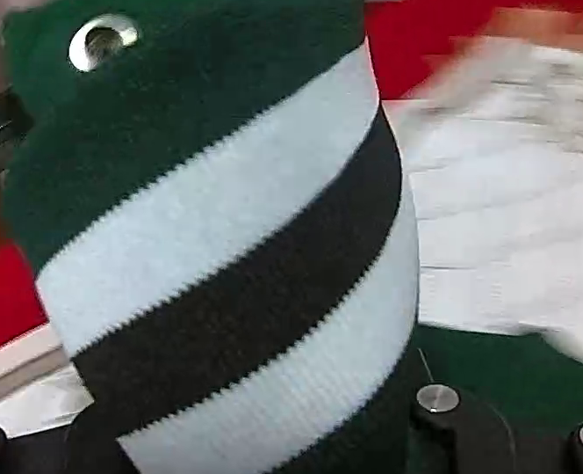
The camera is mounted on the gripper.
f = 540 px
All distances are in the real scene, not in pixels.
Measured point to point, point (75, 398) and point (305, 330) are 33.4 cm apart.
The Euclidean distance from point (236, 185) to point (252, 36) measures 1.9 cm.
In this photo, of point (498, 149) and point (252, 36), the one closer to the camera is point (252, 36).
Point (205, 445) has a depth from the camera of 6.4 cm.
